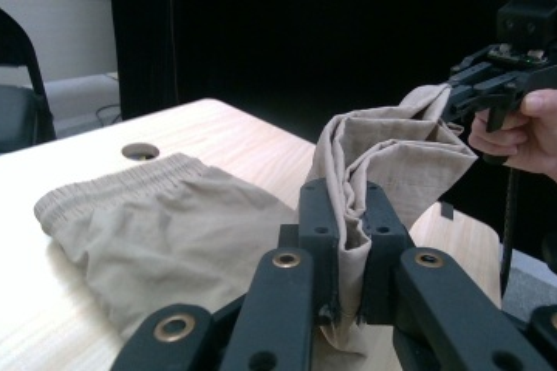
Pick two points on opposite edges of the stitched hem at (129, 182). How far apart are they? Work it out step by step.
Physical span ≈ 16.7 cm
Endpoints: (38, 218), (192, 158)
Apparent span = √((192 − 38)² + (218 − 158)²) = 165 px
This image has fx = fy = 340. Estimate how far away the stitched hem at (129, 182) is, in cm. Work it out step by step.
Depth = focal length × physical span ÷ apparent span = 340 × 16.7 ÷ 165 = 34.4 cm
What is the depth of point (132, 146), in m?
0.488
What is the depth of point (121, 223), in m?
0.308
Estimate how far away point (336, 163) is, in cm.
11.0
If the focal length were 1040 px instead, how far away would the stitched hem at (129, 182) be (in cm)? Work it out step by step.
Depth = focal length × physical span ÷ apparent span = 1040 × 16.7 ÷ 165 = 105.3 cm
